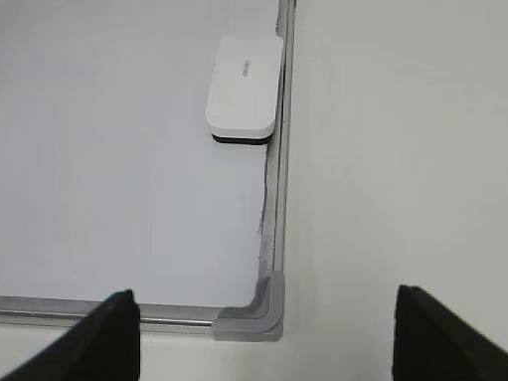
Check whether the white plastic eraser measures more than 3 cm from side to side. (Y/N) Y.
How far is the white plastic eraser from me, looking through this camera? From the viewpoint of this photo, the white plastic eraser is 44.7 cm away.
